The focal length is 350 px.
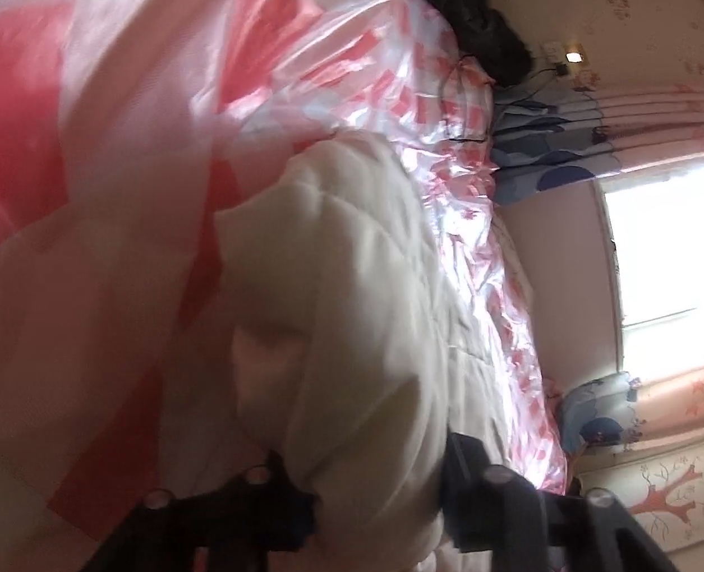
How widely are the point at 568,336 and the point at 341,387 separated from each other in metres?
1.42

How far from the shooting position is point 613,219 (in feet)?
3.60

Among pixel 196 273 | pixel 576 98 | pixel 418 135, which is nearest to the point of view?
pixel 196 273

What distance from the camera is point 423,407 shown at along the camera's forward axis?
81 mm

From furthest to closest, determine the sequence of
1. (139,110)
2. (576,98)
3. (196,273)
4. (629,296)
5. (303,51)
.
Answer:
1. (629,296)
2. (576,98)
3. (303,51)
4. (196,273)
5. (139,110)

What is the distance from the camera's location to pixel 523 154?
3.017 feet

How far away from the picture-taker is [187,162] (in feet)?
0.31

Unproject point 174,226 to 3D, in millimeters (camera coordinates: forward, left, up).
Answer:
(93, 52, 19)

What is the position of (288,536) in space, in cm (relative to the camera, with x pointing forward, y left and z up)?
(6.3, 1.6, -5.6)

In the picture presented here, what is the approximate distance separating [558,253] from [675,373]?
0.80 m

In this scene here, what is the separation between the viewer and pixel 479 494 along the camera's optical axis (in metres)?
0.07

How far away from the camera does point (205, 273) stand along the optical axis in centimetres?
10.1

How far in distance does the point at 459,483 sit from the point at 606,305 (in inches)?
54.75

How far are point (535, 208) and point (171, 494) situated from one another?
1.23 m

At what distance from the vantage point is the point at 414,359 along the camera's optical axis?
0.275ft

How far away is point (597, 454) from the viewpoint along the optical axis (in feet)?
4.26

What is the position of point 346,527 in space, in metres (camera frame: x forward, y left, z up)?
(0.074, 0.002, -0.061)

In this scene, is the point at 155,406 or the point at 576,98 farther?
the point at 576,98

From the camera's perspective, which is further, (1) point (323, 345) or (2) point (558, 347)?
(2) point (558, 347)

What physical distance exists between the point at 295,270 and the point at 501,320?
82.6 cm

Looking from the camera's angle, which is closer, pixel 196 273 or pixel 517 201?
pixel 196 273

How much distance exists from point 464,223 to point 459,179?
95mm

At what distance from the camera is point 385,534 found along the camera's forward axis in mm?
75
